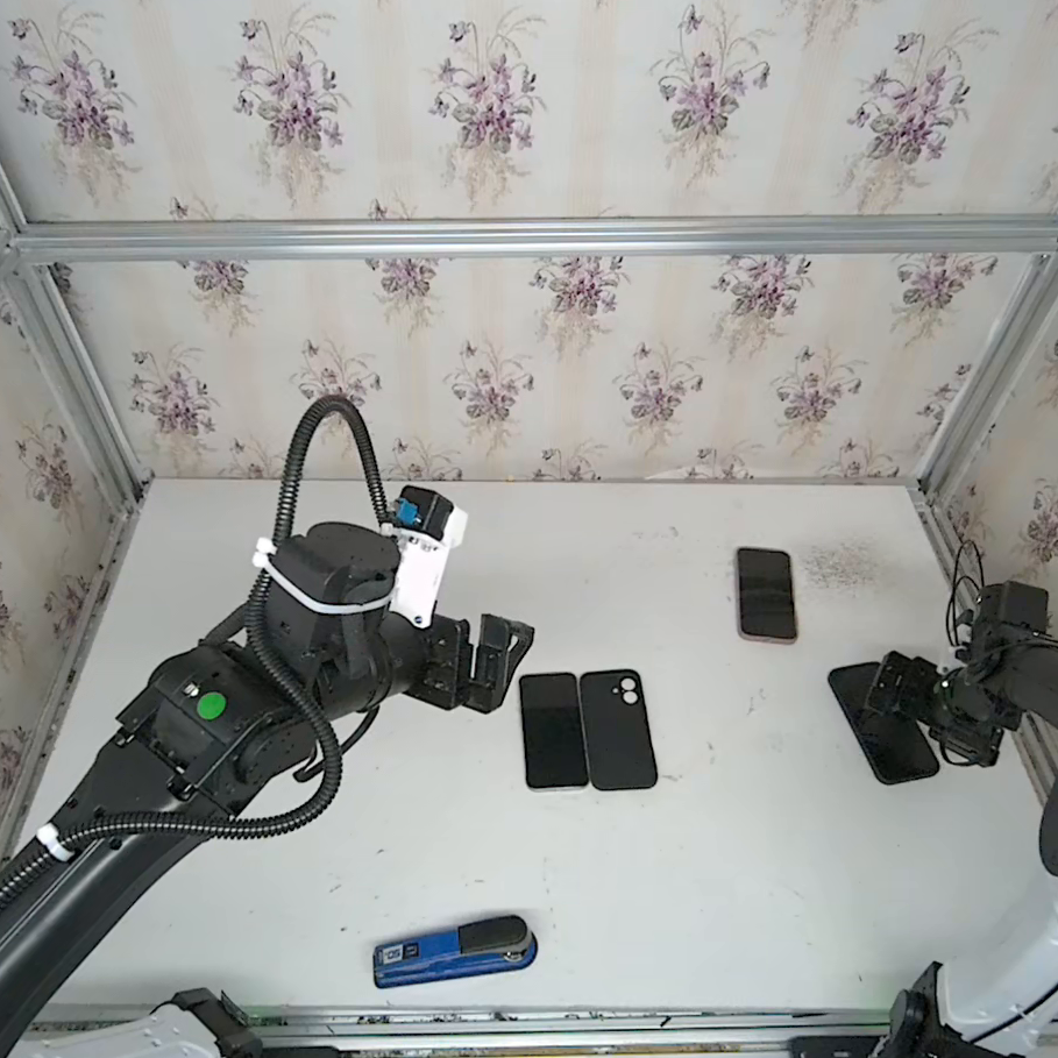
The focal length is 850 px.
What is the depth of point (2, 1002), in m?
0.391
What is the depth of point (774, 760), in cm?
96.2
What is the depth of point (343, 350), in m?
1.149
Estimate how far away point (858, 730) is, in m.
0.980
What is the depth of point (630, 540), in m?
1.187
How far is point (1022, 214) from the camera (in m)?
0.992
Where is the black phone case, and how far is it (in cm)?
(620, 736), 97.9 cm
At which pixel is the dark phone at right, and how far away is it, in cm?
(761, 575), 114.0 cm
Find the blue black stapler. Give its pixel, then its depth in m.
(483, 945), 0.779 m
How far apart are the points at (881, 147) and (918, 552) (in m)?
0.528
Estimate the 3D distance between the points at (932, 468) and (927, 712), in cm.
52.0
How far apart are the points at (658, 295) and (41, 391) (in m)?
0.788
